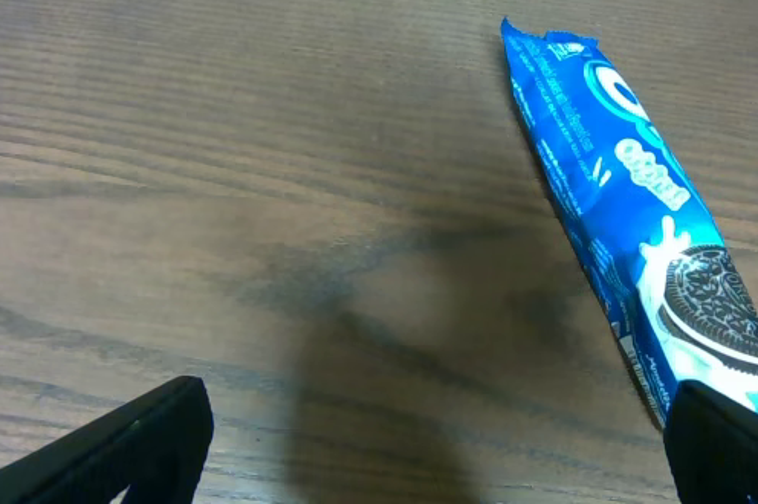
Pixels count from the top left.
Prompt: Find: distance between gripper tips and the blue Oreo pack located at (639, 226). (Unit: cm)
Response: The blue Oreo pack located at (639, 226) is 10.9 cm away.

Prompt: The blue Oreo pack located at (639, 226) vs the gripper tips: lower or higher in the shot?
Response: The blue Oreo pack located at (639, 226) is higher in the shot.

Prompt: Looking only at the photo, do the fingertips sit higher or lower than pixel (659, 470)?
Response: In the photo, the fingertips appear higher than pixel (659, 470).

